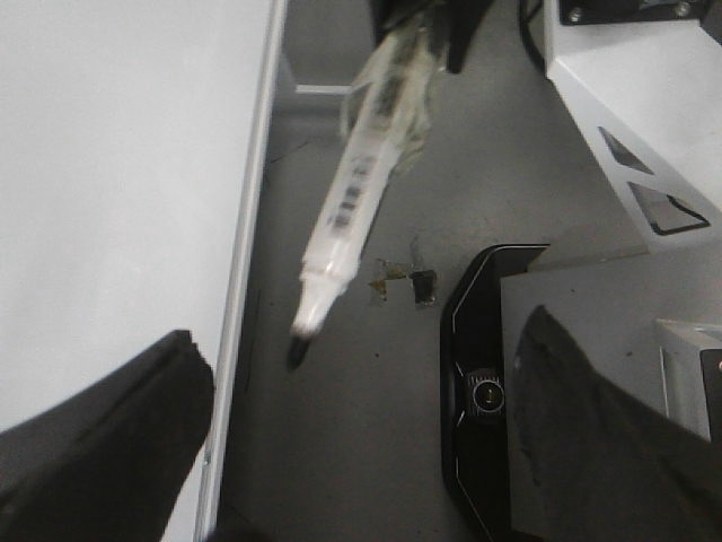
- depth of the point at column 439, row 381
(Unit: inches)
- 42.0 in.
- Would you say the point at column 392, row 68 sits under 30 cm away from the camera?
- Yes.
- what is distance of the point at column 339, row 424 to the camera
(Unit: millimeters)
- 1063 mm.
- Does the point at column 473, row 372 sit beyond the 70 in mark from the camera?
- No.
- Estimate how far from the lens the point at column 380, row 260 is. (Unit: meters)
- 1.137 m.
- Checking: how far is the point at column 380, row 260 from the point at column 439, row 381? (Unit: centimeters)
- 26.5 cm.
